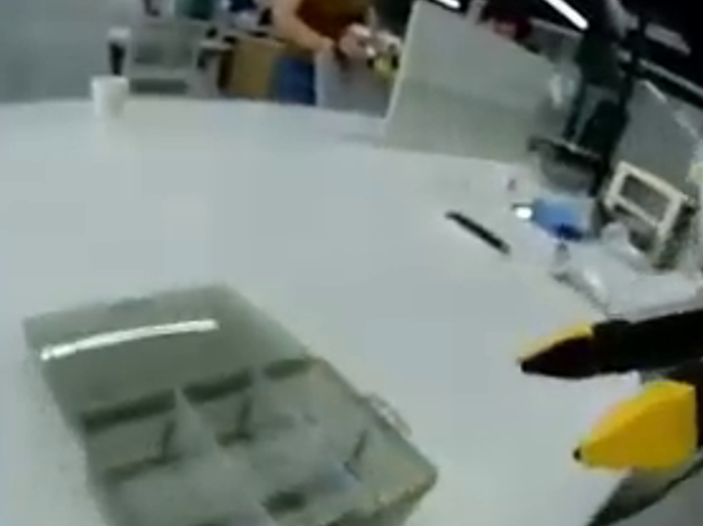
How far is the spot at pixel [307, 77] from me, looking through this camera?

Looks like 166.9 centimetres.

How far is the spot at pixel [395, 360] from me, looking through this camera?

Looks like 45.7 centimetres.

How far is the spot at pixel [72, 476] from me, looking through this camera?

Looks like 24.9 centimetres.

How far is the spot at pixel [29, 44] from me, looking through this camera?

Looks like 108.5 centimetres.

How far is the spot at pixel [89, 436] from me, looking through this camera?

Looks like 24.0 centimetres.

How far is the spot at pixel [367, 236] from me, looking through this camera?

Looks like 69.5 centimetres.

